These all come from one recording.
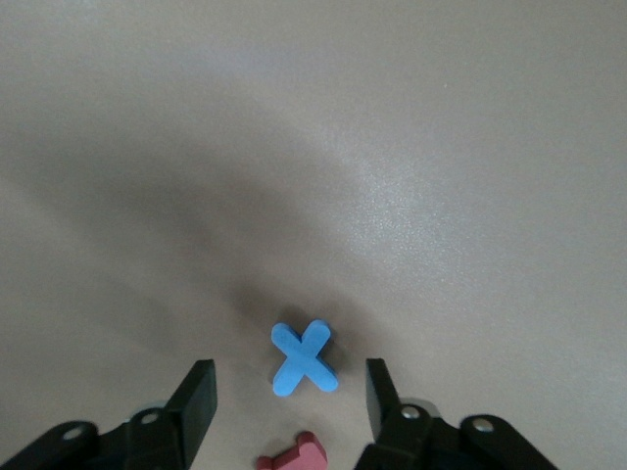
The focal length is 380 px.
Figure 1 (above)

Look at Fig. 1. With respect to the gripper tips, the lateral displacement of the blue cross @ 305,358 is 6 millimetres right.
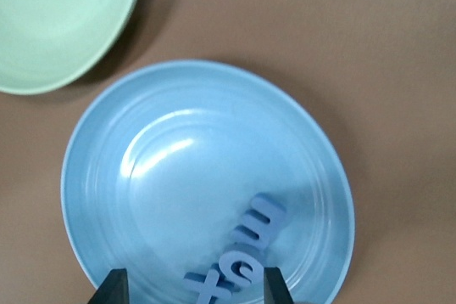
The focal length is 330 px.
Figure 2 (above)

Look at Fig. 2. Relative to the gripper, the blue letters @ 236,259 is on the right.
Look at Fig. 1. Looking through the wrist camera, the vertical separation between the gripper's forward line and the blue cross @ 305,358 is 8 millimetres up.
